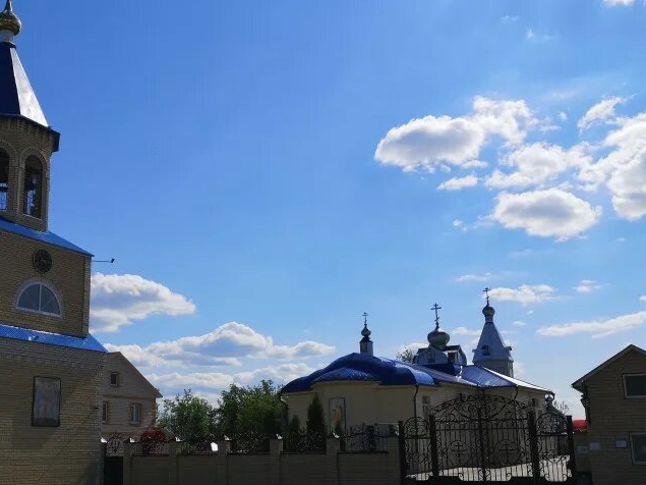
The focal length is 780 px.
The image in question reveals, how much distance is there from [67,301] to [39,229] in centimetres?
262

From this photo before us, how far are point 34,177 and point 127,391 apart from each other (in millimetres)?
31882

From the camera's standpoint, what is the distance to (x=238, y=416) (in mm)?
48368

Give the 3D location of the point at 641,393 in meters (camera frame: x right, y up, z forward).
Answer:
(8.01, -3.84, 20.22)

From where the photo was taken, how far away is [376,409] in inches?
1284

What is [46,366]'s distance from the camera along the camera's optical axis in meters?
23.3

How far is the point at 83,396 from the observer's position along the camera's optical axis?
24.7 m

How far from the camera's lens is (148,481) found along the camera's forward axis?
79.3 feet

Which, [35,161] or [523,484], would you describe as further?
[35,161]

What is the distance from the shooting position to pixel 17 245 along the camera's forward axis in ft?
78.2

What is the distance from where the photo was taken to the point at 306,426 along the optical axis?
3180 centimetres

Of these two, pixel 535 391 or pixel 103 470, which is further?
pixel 535 391

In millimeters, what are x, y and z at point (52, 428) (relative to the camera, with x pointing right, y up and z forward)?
(-8354, -5733, 23183)

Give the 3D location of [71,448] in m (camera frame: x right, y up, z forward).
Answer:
(-7.93, -6.51, 23.72)

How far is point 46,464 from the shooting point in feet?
74.6

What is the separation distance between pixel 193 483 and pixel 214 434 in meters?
29.1

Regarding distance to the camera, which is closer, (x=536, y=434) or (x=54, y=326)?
(x=536, y=434)

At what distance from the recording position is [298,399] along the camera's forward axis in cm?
3428

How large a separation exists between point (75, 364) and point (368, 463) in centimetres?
993

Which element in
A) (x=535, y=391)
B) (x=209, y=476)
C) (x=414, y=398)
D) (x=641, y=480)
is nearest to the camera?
(x=641, y=480)

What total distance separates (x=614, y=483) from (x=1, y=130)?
21.2 m

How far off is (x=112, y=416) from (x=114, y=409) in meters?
0.63

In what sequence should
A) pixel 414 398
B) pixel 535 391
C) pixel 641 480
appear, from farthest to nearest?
pixel 535 391 → pixel 414 398 → pixel 641 480
